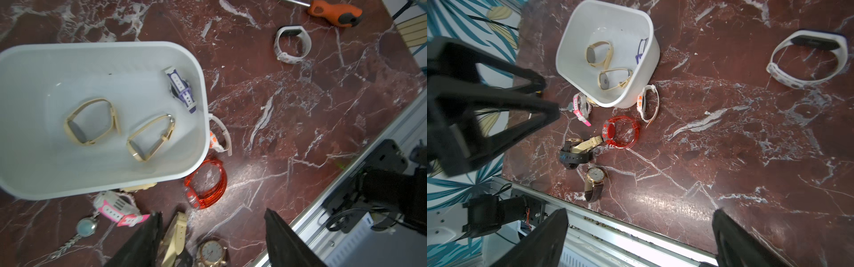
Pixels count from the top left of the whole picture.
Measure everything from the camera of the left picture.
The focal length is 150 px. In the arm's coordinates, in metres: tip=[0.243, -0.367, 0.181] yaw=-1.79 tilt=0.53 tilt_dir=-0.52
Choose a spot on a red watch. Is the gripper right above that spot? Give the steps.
Red watch: pixel (206, 182)
Going straight down, the gripper lands at: (196, 167)
Error right in the picture ≈ 0.016 m
Error up in the picture ≈ -0.025 m
Picture right, in the arm's axes = (cos(yaw), sin(yaw)) = (cos(-1.79), sin(-1.79)) = (-0.217, -0.976)
Picture up, in the arm's axes = (-sin(yaw), cos(yaw)) = (0.976, -0.217)
Move = error right · picture right + error up · picture up = 0.016 · (-0.217, -0.976) + (-0.025) · (0.976, -0.217) = (-0.028, -0.010) m
New position = tip + move = (0.243, -0.367) + (-0.028, -0.010) = (0.215, -0.377) m
Length of the move = √((-0.028)² + (-0.010)²) = 0.030 m
Lined up (within 0.02 m)? 0.030 ≥ 0.02, so no
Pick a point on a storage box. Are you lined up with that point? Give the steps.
Storage box: pixel (93, 45)
Going straight down, the gripper lands at: (196, 167)
Error right in the picture ≈ -0.129 m
Error up in the picture ≈ 0.154 m
Picture right, in the arm's axes = (cos(yaw), sin(yaw)) = (cos(-1.79), sin(-1.79)) = (-0.217, -0.976)
Picture up, in the arm's axes = (-sin(yaw), cos(yaw)) = (0.976, -0.217)
Move = error right · picture right + error up · picture up = -0.129 · (-0.217, -0.976) + 0.154 · (0.976, -0.217) = (0.178, 0.092) m
New position = tip + move = (0.243, -0.367) + (0.178, 0.092) = (0.421, -0.275) m
Length of the move = √(0.178² + 0.092²) = 0.200 m
Lined up (within 0.02 m)? 0.200 ≥ 0.02, so no
